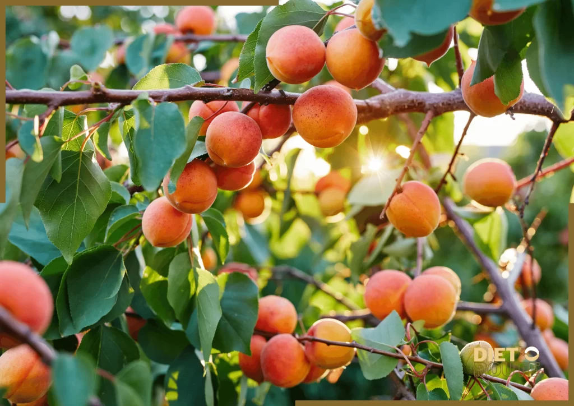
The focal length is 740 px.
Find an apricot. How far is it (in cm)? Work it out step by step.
Pixel: (484, 95)
Opposite edges: (461, 81), (507, 109)
Span in pixels = sqrt((507 - 461)^2 + (109 - 81)^2) = 54 px
Actual span ≈ 4.2 cm
Distance = focal length * actual span / span in pixels = 740 * 4.2 / 54 = 57.6 cm
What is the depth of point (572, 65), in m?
0.465
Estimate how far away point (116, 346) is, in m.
0.645
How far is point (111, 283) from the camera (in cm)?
61.2
